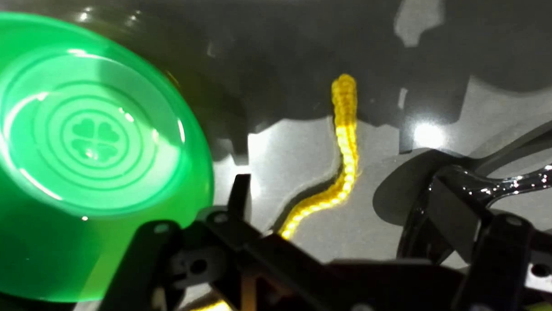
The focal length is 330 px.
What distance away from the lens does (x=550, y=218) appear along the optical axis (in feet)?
0.750

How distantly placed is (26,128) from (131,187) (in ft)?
0.169

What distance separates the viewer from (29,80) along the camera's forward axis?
0.143 metres

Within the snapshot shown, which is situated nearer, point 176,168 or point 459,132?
point 176,168

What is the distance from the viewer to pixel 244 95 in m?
0.168

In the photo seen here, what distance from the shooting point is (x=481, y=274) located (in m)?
0.082

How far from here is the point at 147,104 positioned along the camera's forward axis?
149mm

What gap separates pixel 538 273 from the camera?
0.372ft

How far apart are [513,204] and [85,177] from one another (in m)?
0.256

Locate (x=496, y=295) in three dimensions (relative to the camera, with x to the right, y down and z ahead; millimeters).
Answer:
(49, 31, 74)

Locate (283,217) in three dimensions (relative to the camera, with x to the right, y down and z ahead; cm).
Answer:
(0.4, 3.7, 20.1)

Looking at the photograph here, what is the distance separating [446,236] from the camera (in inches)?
5.69

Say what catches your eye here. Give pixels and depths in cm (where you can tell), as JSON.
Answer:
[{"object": "small green bowl", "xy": [98, 162], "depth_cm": 15.9}, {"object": "knitted strand", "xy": [349, 169]}]

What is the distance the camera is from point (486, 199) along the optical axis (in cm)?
18.8

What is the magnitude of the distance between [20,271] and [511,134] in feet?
0.839

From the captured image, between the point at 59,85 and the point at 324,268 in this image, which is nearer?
the point at 324,268

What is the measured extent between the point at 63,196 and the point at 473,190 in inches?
8.49

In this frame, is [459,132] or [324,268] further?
[459,132]
